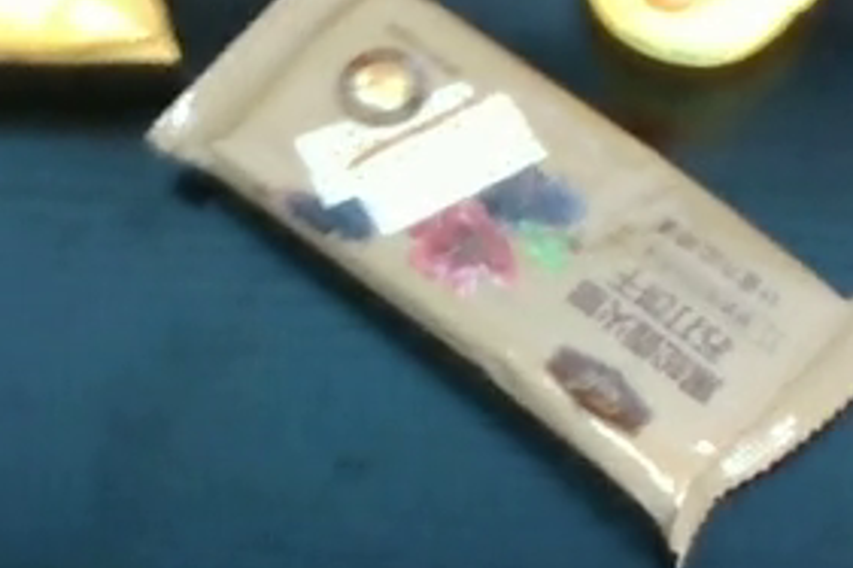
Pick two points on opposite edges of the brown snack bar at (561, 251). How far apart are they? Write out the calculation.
Actual span ≈ 13.6 cm
Edges: (262, 14), (801, 442)
Span in pixels = √((801 − 262)² + (442 − 14)²) = 688 px
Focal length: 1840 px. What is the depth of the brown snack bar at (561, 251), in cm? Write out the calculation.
Depth = focal length × actual span / span in pixels = 1840 × 13.6 / 688 = 36.4 cm
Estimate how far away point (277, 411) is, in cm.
36.0
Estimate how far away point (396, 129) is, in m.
0.36
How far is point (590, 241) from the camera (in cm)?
34.6
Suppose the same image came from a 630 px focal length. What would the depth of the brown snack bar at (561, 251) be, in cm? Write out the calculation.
Depth = focal length × actual span / span in pixels = 630 × 13.6 / 688 = 12.5 cm
